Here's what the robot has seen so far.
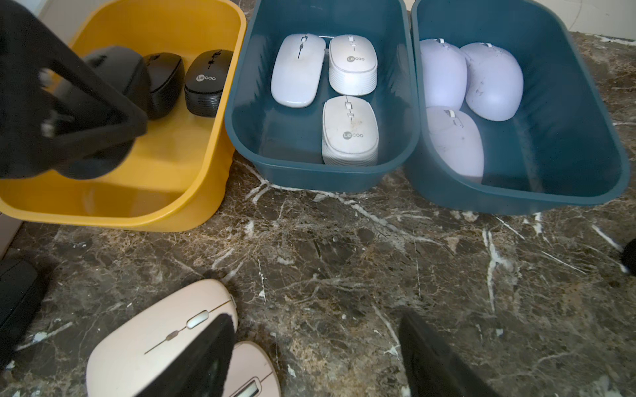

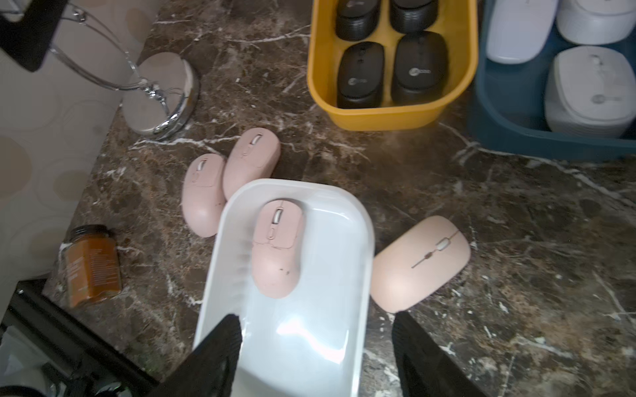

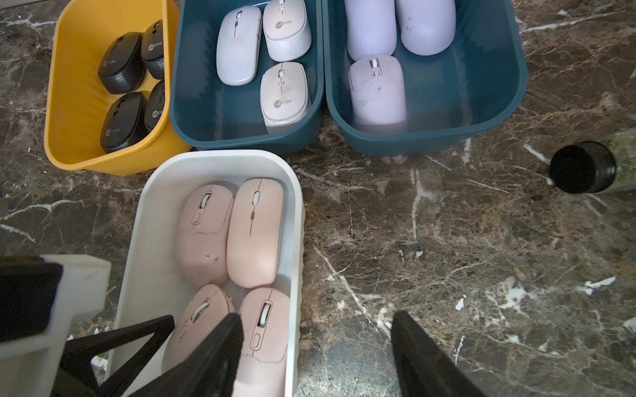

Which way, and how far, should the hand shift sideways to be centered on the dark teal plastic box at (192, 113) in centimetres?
14.6 centimeters left.

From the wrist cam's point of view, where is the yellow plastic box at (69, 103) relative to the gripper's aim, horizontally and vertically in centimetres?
31.6 centimeters left, then 6.1 centimeters up.

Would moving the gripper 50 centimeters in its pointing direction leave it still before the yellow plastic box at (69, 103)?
No.

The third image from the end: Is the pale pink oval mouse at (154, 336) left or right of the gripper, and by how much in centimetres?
11.9 centimeters left.

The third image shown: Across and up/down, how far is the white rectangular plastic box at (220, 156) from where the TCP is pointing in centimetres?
9.6 centimeters left, then 2.4 centimeters up.

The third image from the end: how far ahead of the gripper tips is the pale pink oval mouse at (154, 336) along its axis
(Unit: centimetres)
Roughly 4.0 centimeters.

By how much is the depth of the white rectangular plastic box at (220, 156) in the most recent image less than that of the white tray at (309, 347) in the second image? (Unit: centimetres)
4.0 centimeters.

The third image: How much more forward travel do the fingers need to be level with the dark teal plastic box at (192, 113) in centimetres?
Roughly 20.7 centimeters.

